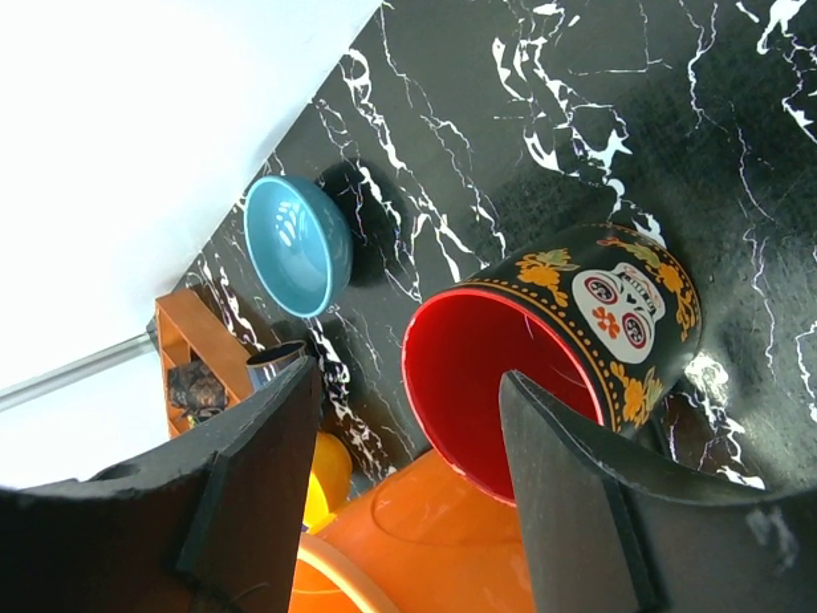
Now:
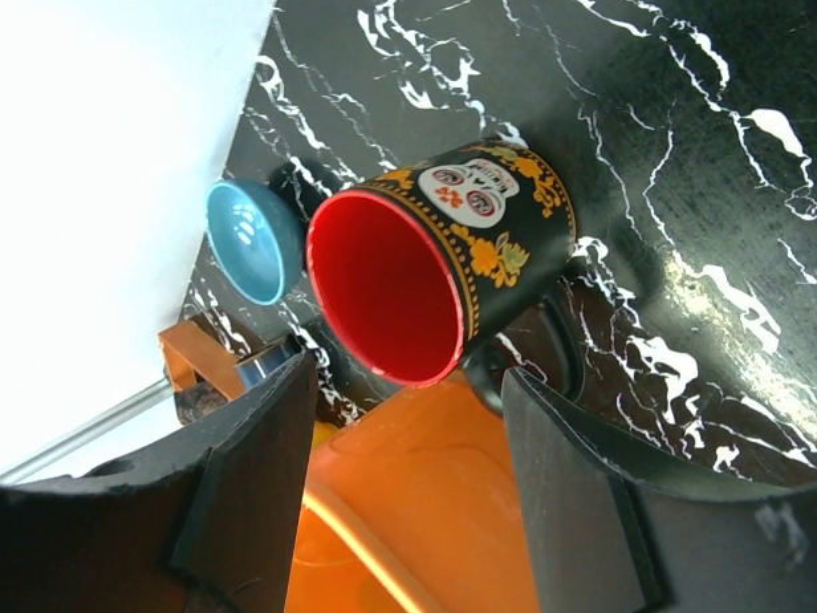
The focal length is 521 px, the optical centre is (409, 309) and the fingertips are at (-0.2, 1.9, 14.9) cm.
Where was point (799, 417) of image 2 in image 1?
out of view
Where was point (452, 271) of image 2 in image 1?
[606, 420]
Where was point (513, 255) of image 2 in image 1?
[653, 392]
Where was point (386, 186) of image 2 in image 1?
[539, 298]
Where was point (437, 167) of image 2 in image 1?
[586, 272]
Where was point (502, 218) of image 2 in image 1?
[651, 349]
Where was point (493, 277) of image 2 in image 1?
[635, 420]
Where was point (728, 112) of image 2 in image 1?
out of view
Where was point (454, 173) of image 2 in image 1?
[606, 284]
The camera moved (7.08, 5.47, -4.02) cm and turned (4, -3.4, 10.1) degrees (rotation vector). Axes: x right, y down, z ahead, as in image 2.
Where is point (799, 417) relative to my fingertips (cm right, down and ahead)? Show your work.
Same point in image 1: out of view, so can't triangulate
Estimated depth ≈ 25.7 cm
Right of the camera ≈ 19.5 cm
Down from the camera ≈ 5.4 cm
Offset = (right, down, depth) - fingertips = (19.5, 5.4, 25.7) - (-0.2, 1.9, 14.9) = (19.7, 3.5, 10.8) cm
Would closing now pinch that exact spot? no
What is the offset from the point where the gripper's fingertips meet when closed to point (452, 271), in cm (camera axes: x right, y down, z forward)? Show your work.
Same point in image 1: (606, 420)
Lens distortion: small
Without the rotation = (606, 420) rotated by (-4, 3.4, -10.1) degrees = (666, 421)
Parallax in x = 666 - 452 = 214 px
Pixels from centre = 666 - 409 = 257 px
Depth = (focal length * move right - pixels from centre * move ahead) / parallax = (521 * 7.08 - 257 * (-4.02)) / 214 = (3688.68 - (-1033.14)) / 214 = 4721.82 / 214 = 22.1 cm
Right of the camera = (x - centre x) * depth / focal length = (452 - 409) * 22.1 / 521 = 1.8 cm
Down from the camera = (y - centre y) * depth / focal length = (271 - 309) * 22.1 / 521 = -1.6 cm
Offset = (right, down, depth) - fingertips = (1.8, -1.6, 22.1) - (-0.2, 1.9, 14.9) = (2.0, -3.5, 7.2) cm
Would closing now pinch that exact spot? no
